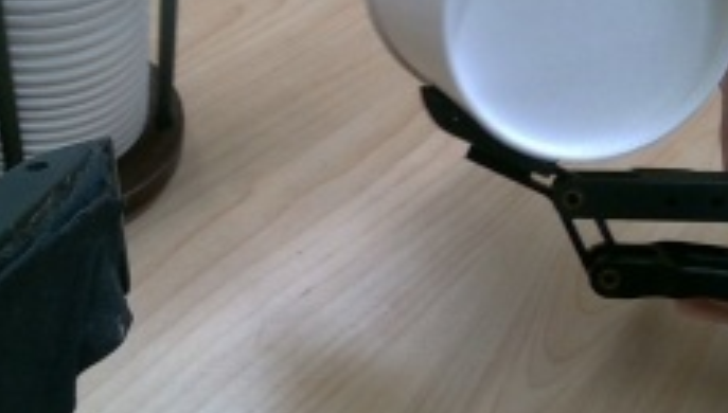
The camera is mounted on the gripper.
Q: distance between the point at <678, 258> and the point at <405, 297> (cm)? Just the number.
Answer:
10.7
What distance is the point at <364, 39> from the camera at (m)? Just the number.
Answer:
0.364
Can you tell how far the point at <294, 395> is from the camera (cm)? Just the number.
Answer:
22.7
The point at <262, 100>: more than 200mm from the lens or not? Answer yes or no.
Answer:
Yes
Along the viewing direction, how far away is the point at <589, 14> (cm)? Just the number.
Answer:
13.6
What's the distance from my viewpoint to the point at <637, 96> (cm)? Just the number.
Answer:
14.2
